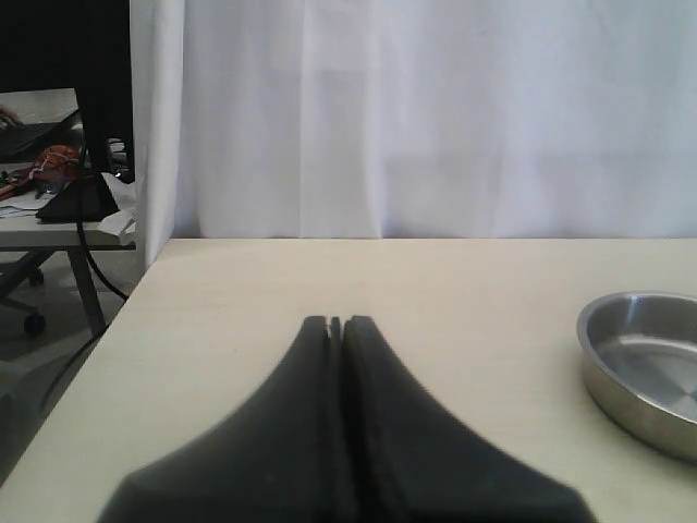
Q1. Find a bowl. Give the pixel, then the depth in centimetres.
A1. <610, 328>, 46.1 cm

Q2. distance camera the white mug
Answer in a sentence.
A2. I can't spot any white mug.

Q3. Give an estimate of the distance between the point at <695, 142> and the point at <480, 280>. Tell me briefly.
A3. ~31.4 cm

